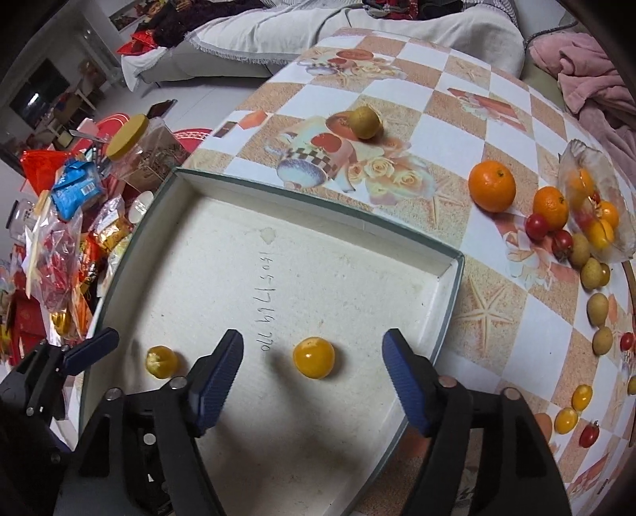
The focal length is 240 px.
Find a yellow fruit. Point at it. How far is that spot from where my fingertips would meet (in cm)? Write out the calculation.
Where the fingertips would meet: pixel (314, 338), depth ≈ 12.9 cm
Yellow fruit: pixel (314, 355), depth ≈ 11.7 cm
Ahead = object depth − fingertip depth = 11.7 − 12.9 = -1.2 cm
Right of the fingertips ≈ 0.0 cm
Down from the fingertips ≈ 0.6 cm
Total distance = √(ahead² + right² + down²) = √((-1.2)² + 0.0² + 0.6²) = 1.3 cm
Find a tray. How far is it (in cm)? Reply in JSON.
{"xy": [294, 445], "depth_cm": 12.0}
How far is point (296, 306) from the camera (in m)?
0.146
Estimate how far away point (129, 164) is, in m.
0.327
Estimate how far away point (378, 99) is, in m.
0.195
